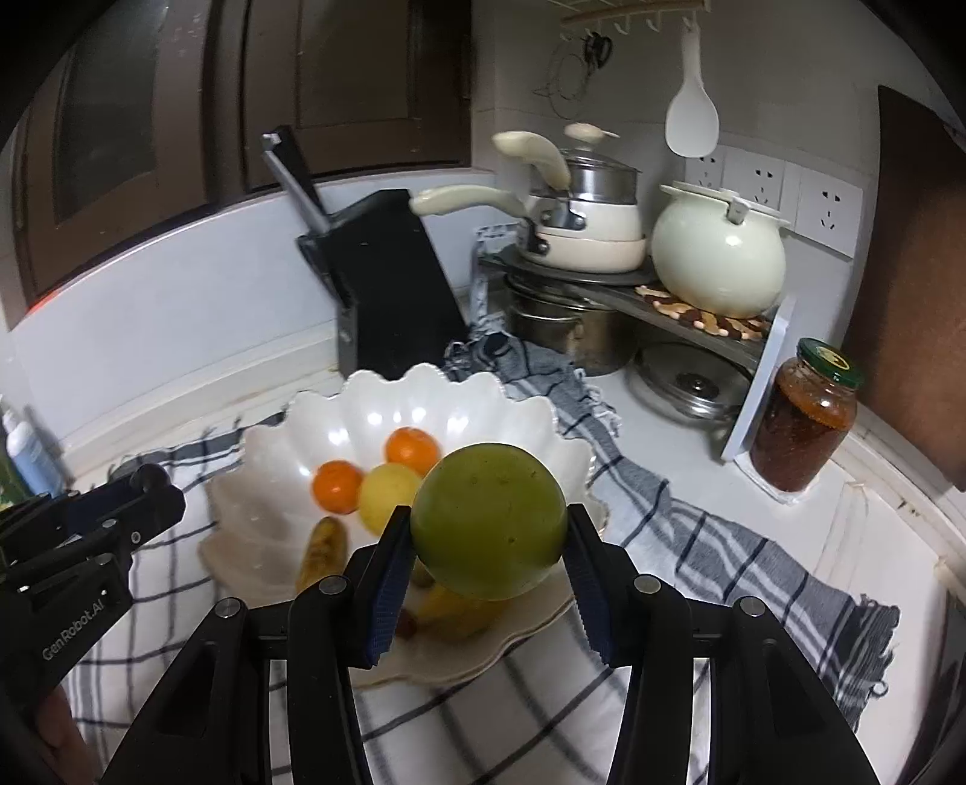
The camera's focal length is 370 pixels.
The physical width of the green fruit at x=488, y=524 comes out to 44mm.
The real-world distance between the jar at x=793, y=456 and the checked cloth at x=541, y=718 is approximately 323mm.
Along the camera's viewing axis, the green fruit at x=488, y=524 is 94mm out.
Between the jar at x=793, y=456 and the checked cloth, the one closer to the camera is the checked cloth.
